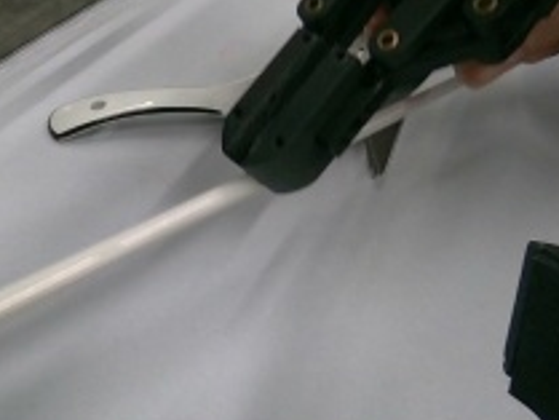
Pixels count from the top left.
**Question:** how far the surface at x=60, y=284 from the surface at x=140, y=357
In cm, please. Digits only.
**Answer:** 3.4

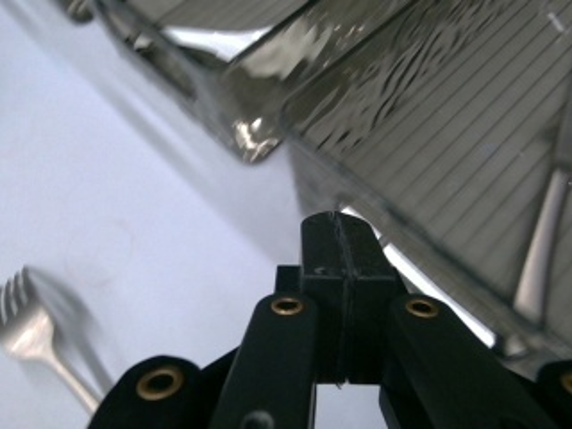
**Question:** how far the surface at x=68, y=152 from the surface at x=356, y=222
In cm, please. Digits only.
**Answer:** 21.5

